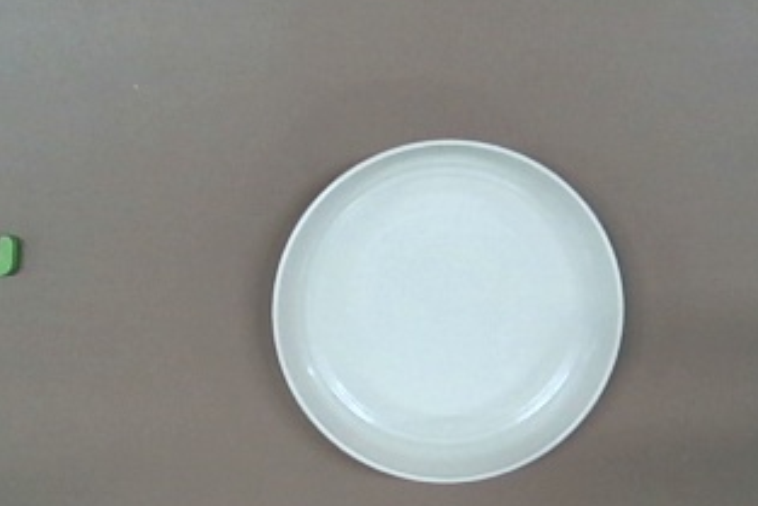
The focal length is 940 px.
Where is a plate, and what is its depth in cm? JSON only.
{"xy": [446, 294], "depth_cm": 54.6}
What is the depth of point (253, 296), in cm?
55.2
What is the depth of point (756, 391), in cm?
56.2
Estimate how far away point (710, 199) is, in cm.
53.8
